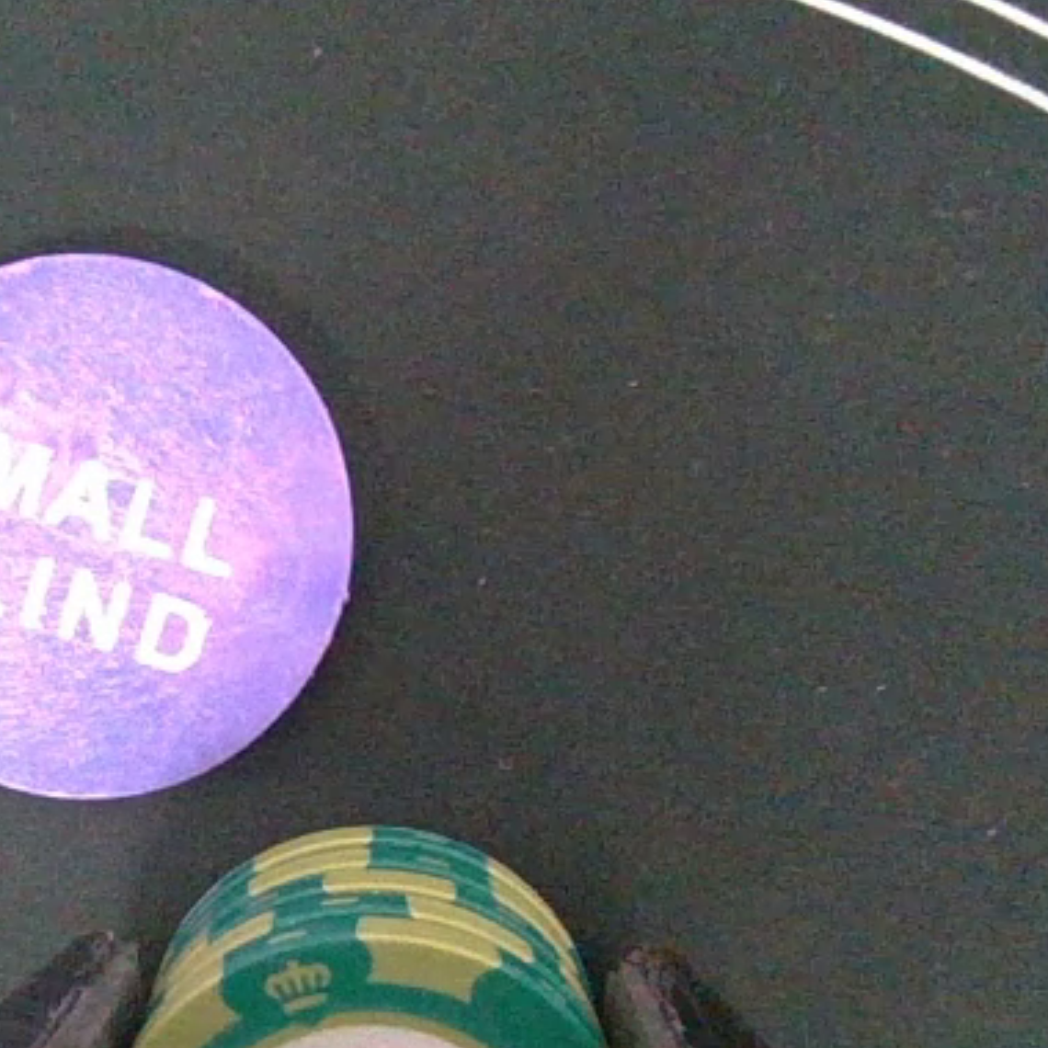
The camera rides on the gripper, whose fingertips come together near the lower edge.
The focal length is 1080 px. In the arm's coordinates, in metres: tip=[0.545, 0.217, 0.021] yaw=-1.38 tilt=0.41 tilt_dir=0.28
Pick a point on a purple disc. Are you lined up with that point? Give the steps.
Purple disc: pixel (86, 522)
Spot straight below the gripper: (380, 1001)
Gap right in the image: about -0.026 m
Gap up in the image: about 0.042 m
Image right, in the arm's axes = (cos(yaw), sin(yaw)) = (cos(-1.38), sin(-1.38)) = (0.190, -0.982)
Image up, in the arm's axes = (-sin(yaw), cos(yaw)) = (0.982, 0.190)
Move = gap right * image right + gap up * image up = -0.026 * (0.190, -0.982) + 0.042 * (0.982, 0.190) = (0.036, 0.034) m
New position = tip + move = (0.545, 0.217) + (0.036, 0.034) = (0.581, 0.251) m
Length of the move = sqrt(0.036^2 + 0.034^2) = 0.050 m
Lined up (within 0.02 m)? 0.050 >= 0.02, so no
